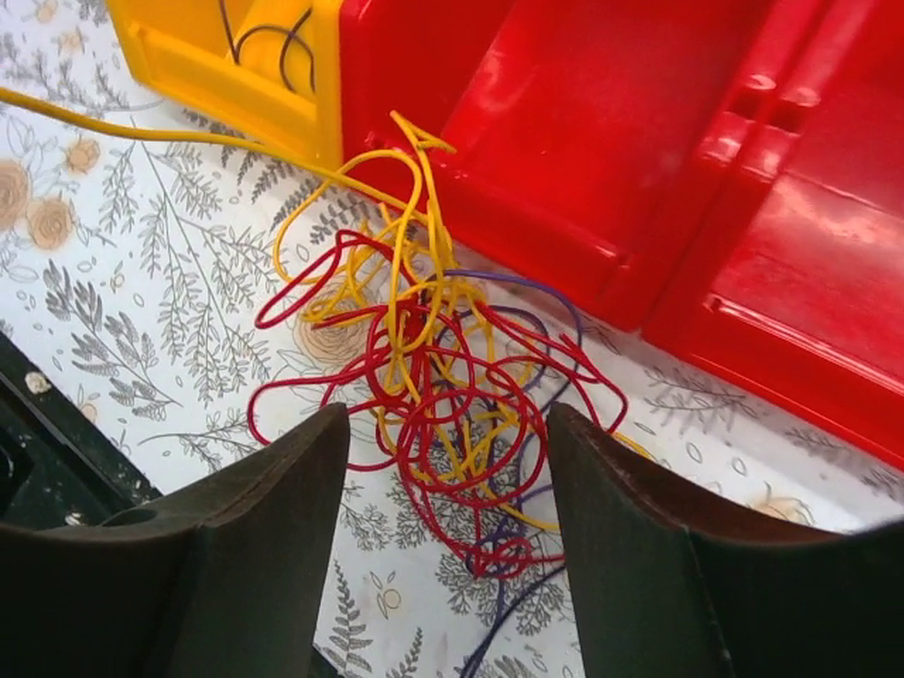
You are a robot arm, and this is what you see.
fingertips to the red plastic bin located at (783,302):
13.1 cm
the adjoining yellow plastic bin located at (174,41) side relative to gripper (left/right):
left
the adjoining yellow plastic bin located at (174,41) depth along approach from the fingertips:
15.5 cm
